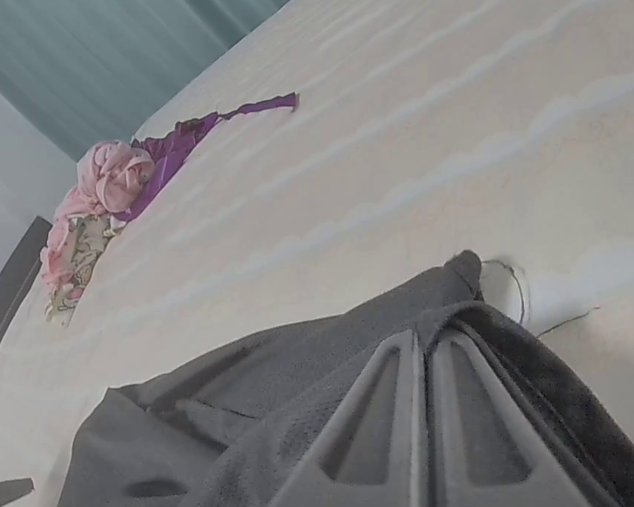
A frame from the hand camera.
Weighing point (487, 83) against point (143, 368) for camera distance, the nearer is point (487, 83).
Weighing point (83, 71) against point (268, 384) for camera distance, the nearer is point (268, 384).
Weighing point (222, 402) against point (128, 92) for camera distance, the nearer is point (222, 402).
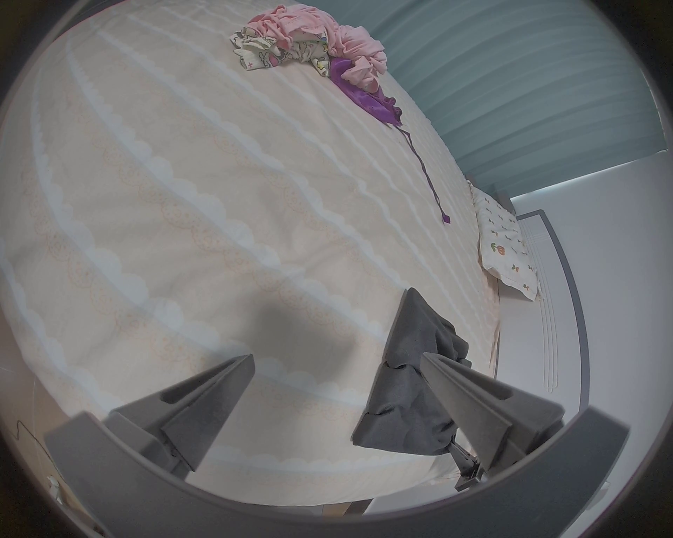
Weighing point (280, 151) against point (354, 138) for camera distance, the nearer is point (280, 151).
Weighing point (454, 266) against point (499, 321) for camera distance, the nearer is point (454, 266).
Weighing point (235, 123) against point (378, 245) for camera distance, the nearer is point (235, 123).
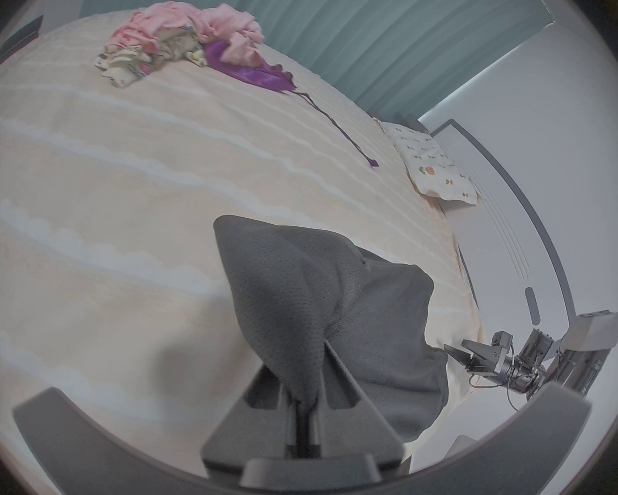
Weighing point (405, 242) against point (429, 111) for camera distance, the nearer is point (405, 242).
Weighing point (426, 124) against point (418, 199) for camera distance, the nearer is point (418, 199).
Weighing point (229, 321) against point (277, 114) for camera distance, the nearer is point (229, 321).
